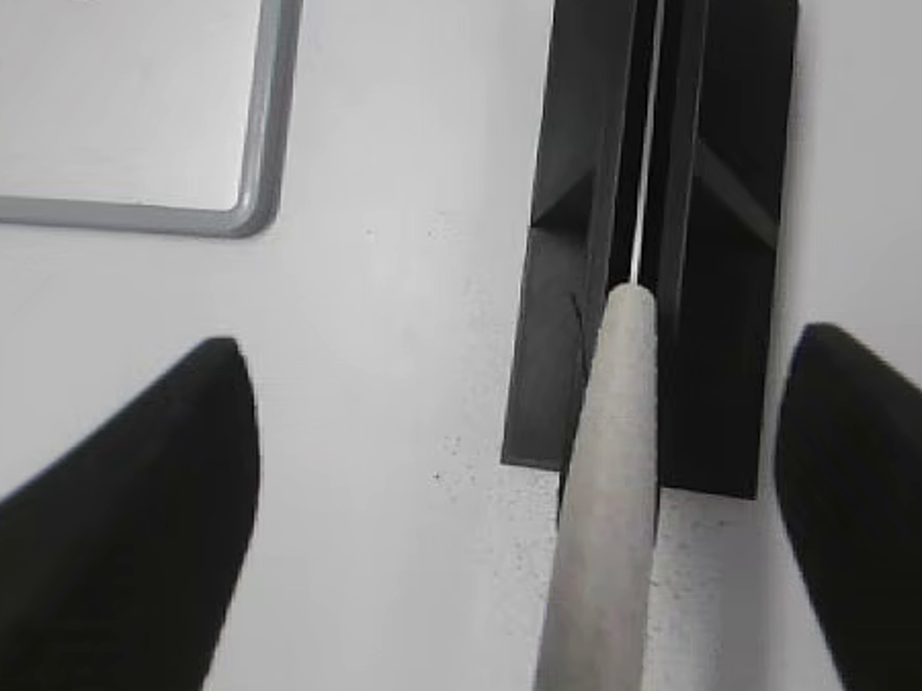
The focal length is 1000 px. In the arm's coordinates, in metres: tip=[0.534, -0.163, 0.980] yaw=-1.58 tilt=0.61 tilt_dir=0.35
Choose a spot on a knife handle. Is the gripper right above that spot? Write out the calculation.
Knife handle: at (619, 507)
Going straight down, the gripper lands at: (598, 392)
Offset right in the image ≈ 0.004 m
Offset up in the image ≈ -0.020 m
Image right, in the arm's axes = (cos(yaw), sin(yaw)) = (cos(-1.58), sin(-1.58)) = (-0.009, -1.000)
Image up, in the arm's axes = (-sin(yaw), cos(yaw)) = (1.000, -0.009)
Move = offset right * image right + offset up * image up = 0.004 * (-0.009, -1.000) + (-0.020) * (1.000, -0.009) = (-0.020, -0.004) m
Goal = tip + move = (0.534, -0.163) + (-0.020, -0.004) = (0.514, -0.167) m
Length of the move = sqrt((-0.020)^2 + (-0.004)^2) = 0.02040 m
Lined up (within 0.02 m)? 0.02040 >= 0.02, so no
